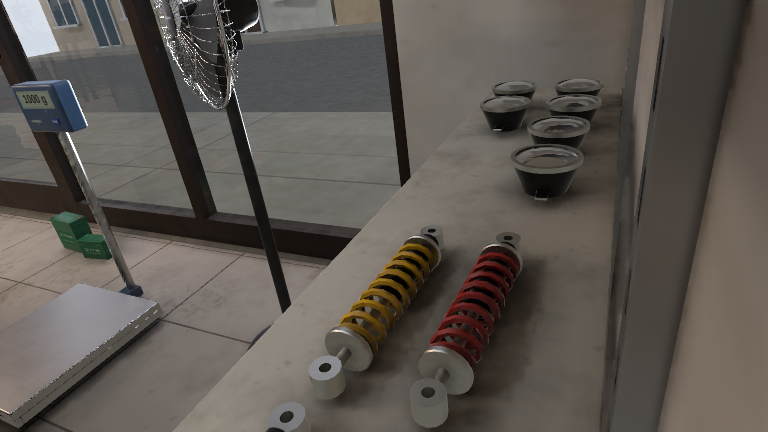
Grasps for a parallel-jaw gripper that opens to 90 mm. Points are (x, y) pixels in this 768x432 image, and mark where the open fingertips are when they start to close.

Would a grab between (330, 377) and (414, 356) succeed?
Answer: No

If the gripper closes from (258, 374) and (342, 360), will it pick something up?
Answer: No

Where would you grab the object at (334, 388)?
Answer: [[303, 383], [360, 395]]

